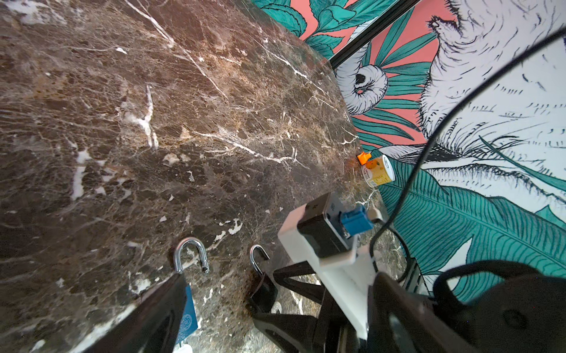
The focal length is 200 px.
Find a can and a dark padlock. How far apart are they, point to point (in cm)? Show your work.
Can: pixel (378, 172), depth ≈ 55.6 cm
Dark padlock: pixel (262, 299), depth ≈ 21.6 cm
Offset across the image ≈ 32.6 cm
Depth offset = 55.6 - 21.6 = 34.0 cm
Straight-line distance = √(offset across the image² + depth offset²) = √(32.6² + 34.0²) = 47.1 cm
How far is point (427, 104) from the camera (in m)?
0.615
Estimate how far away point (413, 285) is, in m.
0.562
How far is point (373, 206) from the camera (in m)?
0.554
